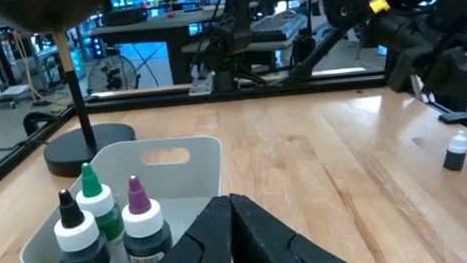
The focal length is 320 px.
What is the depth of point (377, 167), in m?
0.414
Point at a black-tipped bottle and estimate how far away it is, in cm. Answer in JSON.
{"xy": [84, 253], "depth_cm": 21.9}
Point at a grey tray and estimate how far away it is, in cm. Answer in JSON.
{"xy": [181, 183], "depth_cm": 39.1}
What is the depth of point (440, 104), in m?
0.566
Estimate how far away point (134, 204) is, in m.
0.218
